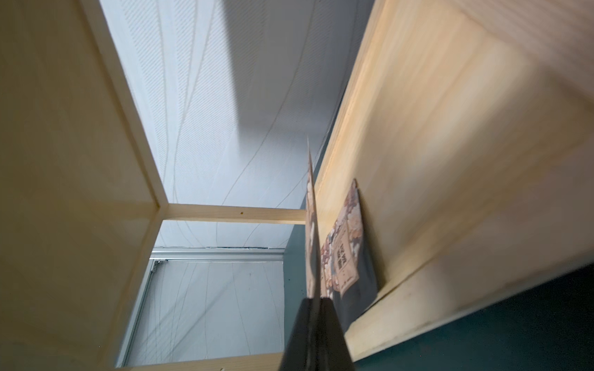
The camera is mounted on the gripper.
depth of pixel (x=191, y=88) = 31.9 centimeters
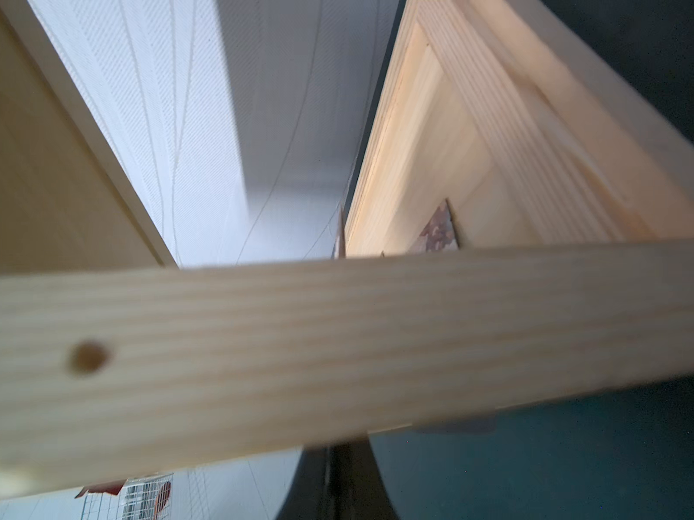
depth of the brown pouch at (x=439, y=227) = 14.5 centimeters
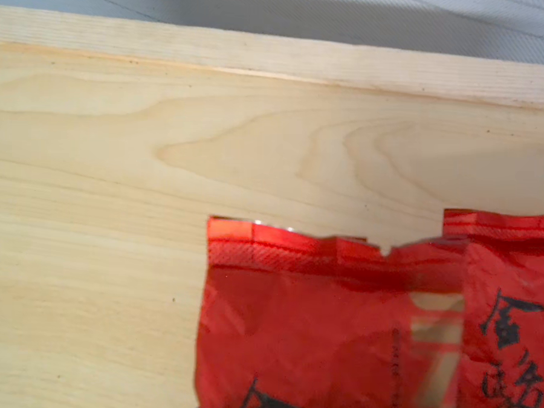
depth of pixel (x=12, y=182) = 17.0 centimeters
